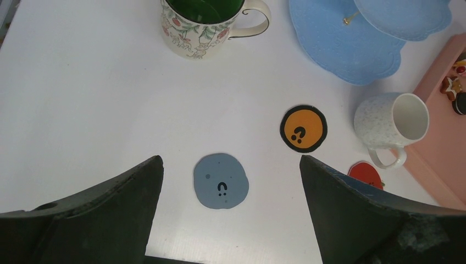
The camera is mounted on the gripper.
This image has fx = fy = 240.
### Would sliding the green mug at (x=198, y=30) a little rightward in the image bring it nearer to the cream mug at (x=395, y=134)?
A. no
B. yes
B

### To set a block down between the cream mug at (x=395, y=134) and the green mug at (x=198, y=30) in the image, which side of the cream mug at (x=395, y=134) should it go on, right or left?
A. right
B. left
B

